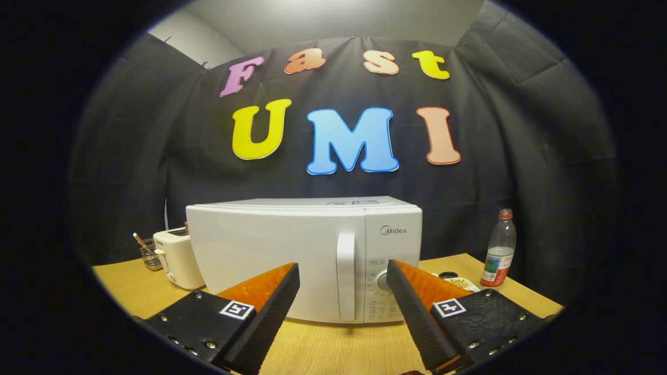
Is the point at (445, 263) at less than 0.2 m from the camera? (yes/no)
no
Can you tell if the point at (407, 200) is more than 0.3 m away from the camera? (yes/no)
yes
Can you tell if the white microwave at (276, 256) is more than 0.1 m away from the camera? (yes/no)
yes
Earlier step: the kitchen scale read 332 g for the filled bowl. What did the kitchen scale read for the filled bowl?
332 g
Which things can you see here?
I can see a white microwave, a plastic bottle, a cream-colored toaster, a small dark holder, colorful letters, a black curtain, a wooden table and a gripper.
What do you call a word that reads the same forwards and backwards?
It is called a palindrome.
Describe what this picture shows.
A two-fingered gripper with black and orange fingers is in front of a white appliance on a wooden table, with colorful letters on a black curtain behind it.
